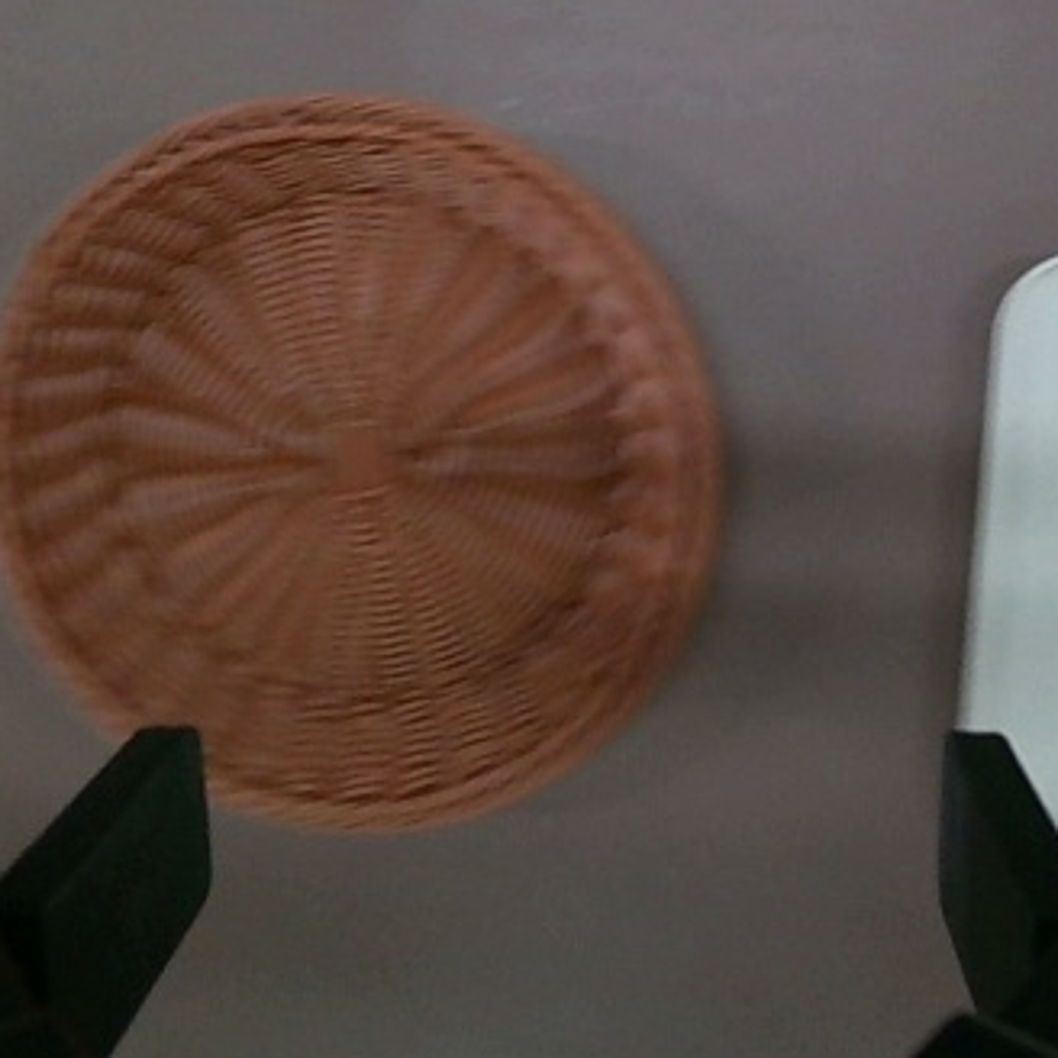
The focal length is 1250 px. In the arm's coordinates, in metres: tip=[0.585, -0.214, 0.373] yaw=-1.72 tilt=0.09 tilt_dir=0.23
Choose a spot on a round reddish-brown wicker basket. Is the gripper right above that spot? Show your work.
Round reddish-brown wicker basket: at (356, 424)
Where the gripper would land: (669, 416)
Error right in the picture ≈ -0.133 m
Error up in the picture ≈ -0.008 m
Picture right, in the arm's axes = (cos(yaw), sin(yaw)) = (cos(-1.72), sin(-1.72)) = (-0.149, -0.989)
Picture up, in the arm's axes = (-sin(yaw), cos(yaw)) = (0.989, -0.149)
Move = error right × picture right + error up × picture up = -0.133 × (-0.149, -0.989) + (-0.008) × (0.989, -0.149) = (0.012, 0.133) m
Target = tip + move = (0.585, -0.214) + (0.012, 0.133) = (0.597, -0.081) m
Length of the move = √(0.012² + 0.133²) = 0.134 m
Lined up (within 0.02 m)? 0.134 ≥ 0.02, so no
